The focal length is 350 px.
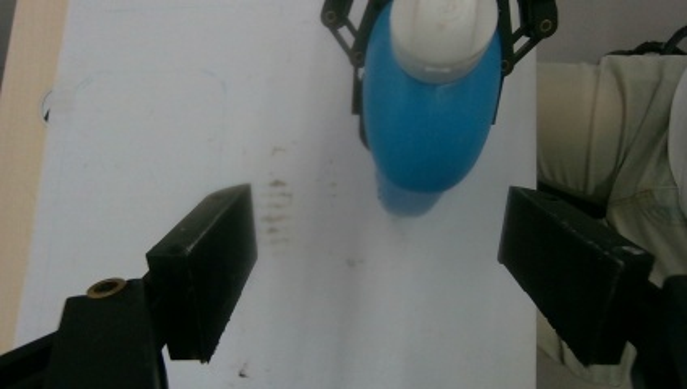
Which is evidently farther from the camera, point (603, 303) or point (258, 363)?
point (258, 363)

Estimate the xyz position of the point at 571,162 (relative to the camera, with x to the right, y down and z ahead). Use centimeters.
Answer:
(29.2, -4.1, 44.8)

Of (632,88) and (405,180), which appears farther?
(632,88)

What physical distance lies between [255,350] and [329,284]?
0.303 ft

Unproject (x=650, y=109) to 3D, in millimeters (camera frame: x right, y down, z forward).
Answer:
(359, -100, 408)

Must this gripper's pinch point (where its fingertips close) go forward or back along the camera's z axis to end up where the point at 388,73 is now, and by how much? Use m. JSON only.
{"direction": "forward", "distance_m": 0.018}

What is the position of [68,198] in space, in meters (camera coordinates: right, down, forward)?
(-0.289, 0.004, 0.367)

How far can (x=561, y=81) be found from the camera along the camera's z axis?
17.32 inches

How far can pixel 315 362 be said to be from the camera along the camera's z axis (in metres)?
0.32

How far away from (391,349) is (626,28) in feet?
3.38

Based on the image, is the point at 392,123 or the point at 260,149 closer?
the point at 392,123

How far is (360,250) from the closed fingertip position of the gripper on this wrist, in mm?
214

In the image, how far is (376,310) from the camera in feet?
1.03

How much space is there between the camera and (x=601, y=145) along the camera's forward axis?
1.401 feet

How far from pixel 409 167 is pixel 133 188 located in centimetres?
32.5

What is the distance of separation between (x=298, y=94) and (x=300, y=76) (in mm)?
19

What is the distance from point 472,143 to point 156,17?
15.49 inches

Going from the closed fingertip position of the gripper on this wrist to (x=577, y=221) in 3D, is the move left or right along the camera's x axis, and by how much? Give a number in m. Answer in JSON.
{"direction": "right", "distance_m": 0.044}

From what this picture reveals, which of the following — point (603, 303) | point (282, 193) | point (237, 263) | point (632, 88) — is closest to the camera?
point (603, 303)

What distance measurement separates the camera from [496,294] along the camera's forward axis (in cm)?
30.4

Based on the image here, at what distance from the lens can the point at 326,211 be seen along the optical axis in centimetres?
33.1

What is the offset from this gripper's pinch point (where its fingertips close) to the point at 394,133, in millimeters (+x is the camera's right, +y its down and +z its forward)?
(10, -31, 23)

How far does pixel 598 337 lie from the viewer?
0.07 m

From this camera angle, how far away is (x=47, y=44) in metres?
0.42

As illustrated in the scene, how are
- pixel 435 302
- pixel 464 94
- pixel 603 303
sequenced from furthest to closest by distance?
pixel 435 302
pixel 464 94
pixel 603 303

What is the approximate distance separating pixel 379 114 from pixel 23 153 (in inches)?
18.49

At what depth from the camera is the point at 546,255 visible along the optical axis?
85 millimetres
